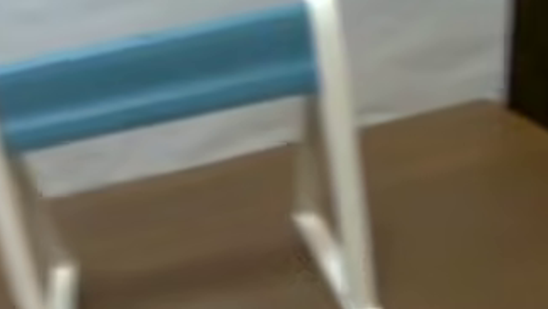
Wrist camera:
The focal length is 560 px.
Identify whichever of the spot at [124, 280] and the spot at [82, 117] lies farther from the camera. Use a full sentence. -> In terms of distance to the camera, between the spot at [124, 280] and the spot at [82, 117] the larger belongs to the spot at [124, 280].
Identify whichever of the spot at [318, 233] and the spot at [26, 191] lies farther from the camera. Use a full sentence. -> In terms of distance to the camera, between the spot at [318, 233] and the spot at [26, 191] the larger belongs to the spot at [318, 233].
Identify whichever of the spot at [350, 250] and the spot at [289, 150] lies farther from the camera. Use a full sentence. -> In terms of distance to the camera, between the spot at [350, 250] and the spot at [289, 150] the larger belongs to the spot at [289, 150].
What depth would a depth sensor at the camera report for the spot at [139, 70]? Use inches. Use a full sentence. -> From the lens, the spot at [139, 70] is about 16.5 inches away.
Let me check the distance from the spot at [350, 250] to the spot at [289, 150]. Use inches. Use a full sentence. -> The distance from the spot at [350, 250] to the spot at [289, 150] is 12.9 inches.
